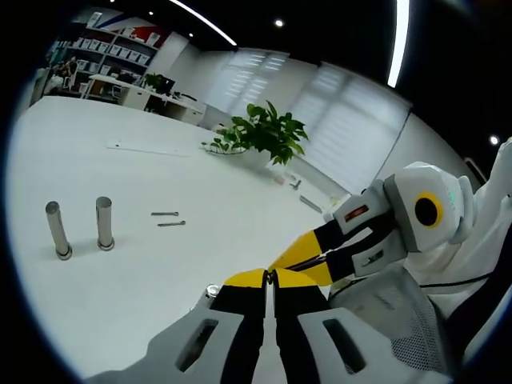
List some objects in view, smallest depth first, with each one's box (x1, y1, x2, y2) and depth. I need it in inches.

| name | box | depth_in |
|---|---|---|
| green potted plant | [202, 101, 309, 166] | 31.6 |
| white desk | [81, 74, 203, 125] | 69.4 |
| green potted plant | [144, 74, 162, 90] | 82.4 |
| white window blind | [290, 65, 410, 194] | 84.8 |
| black computer monitor | [155, 75, 175, 96] | 101.7 |
| white window blind | [206, 50, 286, 116] | 122.8 |

